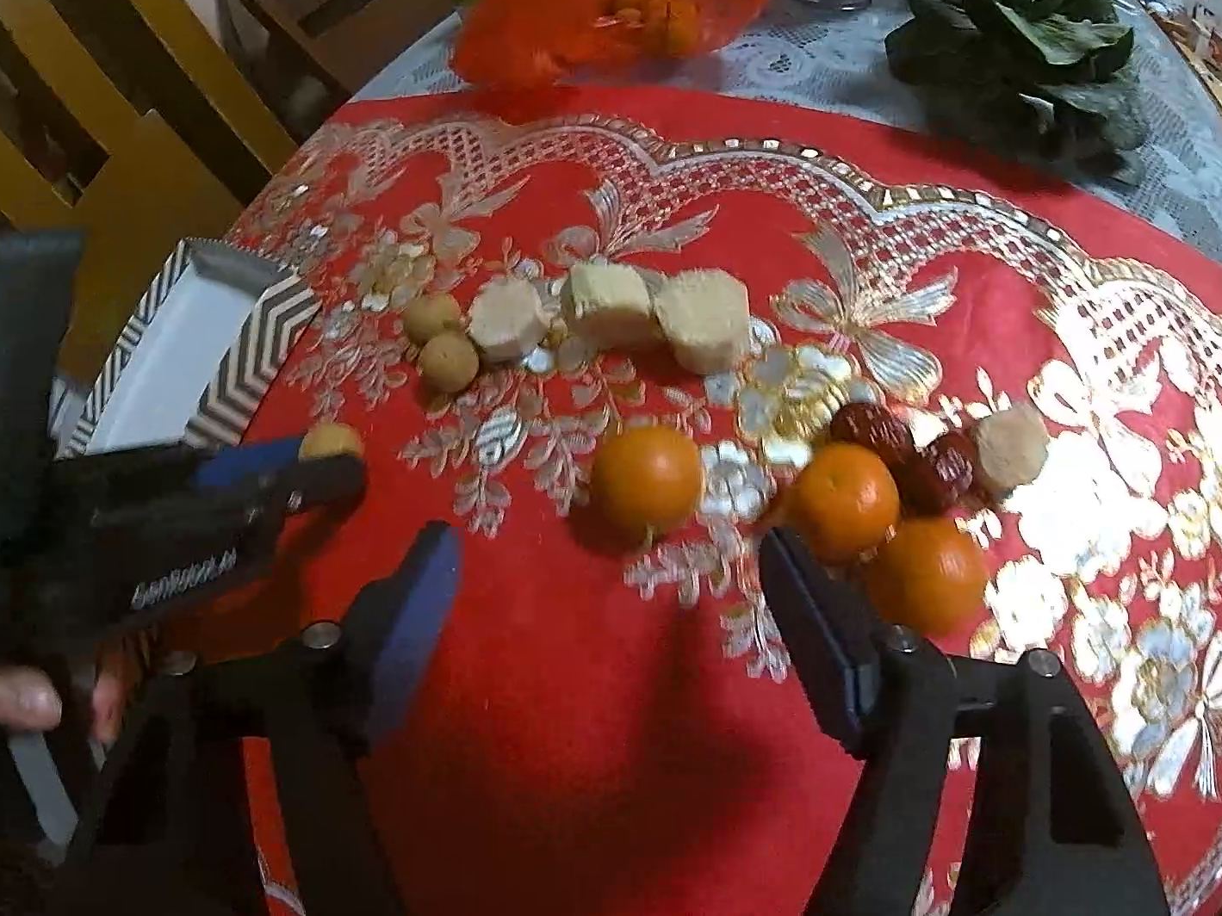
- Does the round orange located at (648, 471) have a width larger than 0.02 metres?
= yes
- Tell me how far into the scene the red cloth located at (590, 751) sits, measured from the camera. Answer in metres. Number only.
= 0.135
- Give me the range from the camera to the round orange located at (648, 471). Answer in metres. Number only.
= 0.141
